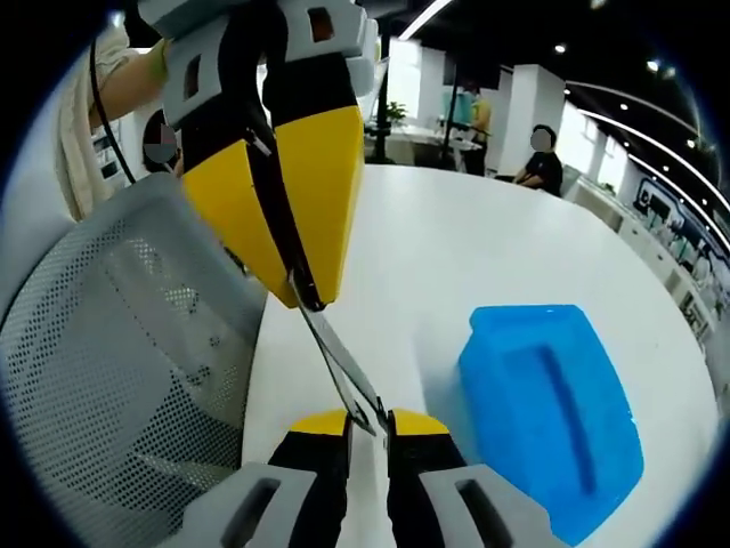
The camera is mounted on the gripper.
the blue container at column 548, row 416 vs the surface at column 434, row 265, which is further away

surface at column 434, row 265

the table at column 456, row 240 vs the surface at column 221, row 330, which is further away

table at column 456, row 240

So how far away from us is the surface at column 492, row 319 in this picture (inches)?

5.9

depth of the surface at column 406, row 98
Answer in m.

2.942

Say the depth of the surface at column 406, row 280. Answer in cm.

24.9

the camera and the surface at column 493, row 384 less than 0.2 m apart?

Yes

